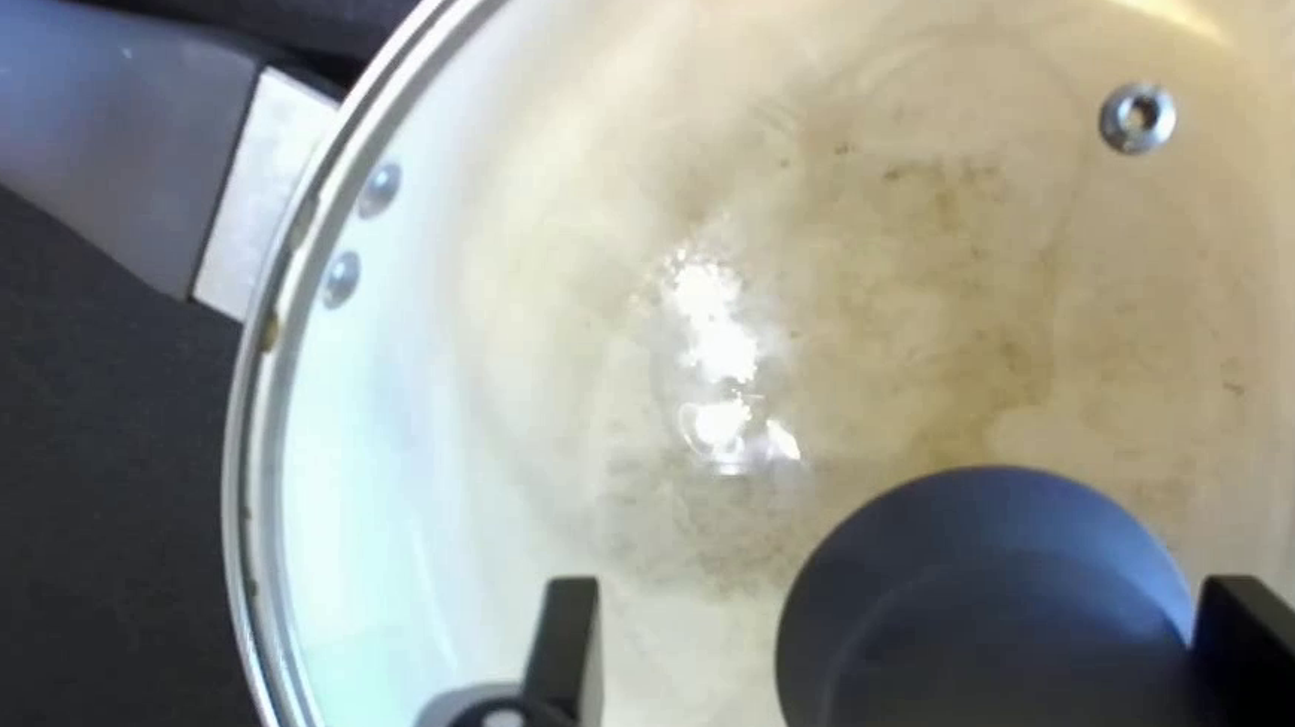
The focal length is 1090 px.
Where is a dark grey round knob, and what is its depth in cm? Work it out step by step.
Location: (996, 656)
Edges: (777, 659), (1189, 659)
Apparent size = 1189 − 777 = 412 px
True size ≈ 5.9 cm
Depth = focal length × true size / apparent size = 1090 × 5.9 / 412 = 15.6 cm
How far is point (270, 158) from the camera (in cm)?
19.4
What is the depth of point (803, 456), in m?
0.27
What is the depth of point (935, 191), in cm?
24.7
